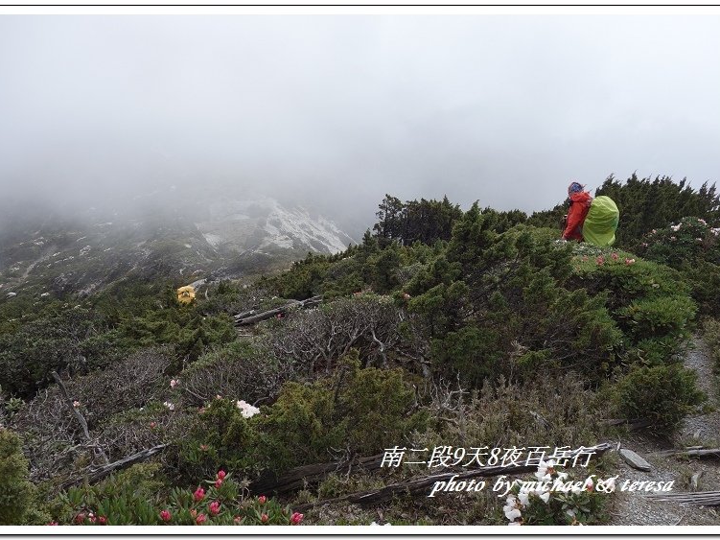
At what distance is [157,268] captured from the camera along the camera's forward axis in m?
54.5

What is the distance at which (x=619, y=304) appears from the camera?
653cm

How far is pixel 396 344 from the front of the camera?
6.11 metres

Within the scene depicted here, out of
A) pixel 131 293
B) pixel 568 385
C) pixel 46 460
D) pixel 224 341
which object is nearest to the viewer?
pixel 46 460

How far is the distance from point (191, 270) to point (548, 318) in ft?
179

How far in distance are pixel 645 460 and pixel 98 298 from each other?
75.4 ft

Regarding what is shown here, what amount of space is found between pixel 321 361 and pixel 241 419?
9.57ft

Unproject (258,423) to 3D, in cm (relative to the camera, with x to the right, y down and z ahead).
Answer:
(-86, 129, 340)

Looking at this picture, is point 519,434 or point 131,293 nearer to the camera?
point 519,434

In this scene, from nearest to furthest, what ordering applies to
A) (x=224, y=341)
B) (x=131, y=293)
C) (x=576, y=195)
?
(x=224, y=341), (x=576, y=195), (x=131, y=293)

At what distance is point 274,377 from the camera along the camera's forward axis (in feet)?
17.3

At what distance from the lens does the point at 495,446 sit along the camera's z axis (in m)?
3.28

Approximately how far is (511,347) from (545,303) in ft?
2.24

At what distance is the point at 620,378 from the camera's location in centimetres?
466

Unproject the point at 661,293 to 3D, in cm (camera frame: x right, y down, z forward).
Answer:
(457, 35, 630)

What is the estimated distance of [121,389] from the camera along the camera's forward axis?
17.2 feet

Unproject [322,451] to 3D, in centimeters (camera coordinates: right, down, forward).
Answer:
(-31, 149, 332)

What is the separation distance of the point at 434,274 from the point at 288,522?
3.50 m

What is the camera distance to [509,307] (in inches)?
204

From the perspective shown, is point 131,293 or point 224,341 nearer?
point 224,341

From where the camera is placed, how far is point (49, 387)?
562 centimetres

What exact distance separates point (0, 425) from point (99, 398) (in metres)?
1.74

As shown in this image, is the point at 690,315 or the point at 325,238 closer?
the point at 690,315
